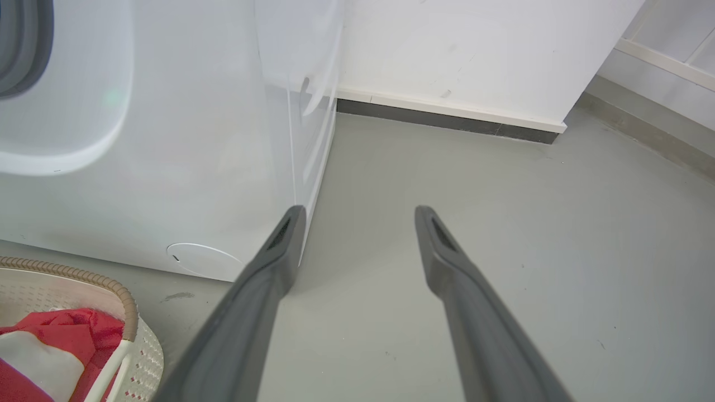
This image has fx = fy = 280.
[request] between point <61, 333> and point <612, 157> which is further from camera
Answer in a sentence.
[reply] Ranking point <61, 333> and point <612, 157> by depth, the farther comes out as point <612, 157>.
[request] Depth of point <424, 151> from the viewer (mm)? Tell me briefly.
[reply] Point <424, 151> sits 779 mm from the camera.
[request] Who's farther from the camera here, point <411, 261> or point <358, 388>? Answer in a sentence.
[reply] Between point <411, 261> and point <358, 388>, the greater distance from the camera belongs to point <411, 261>.
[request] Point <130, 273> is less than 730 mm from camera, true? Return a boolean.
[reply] True
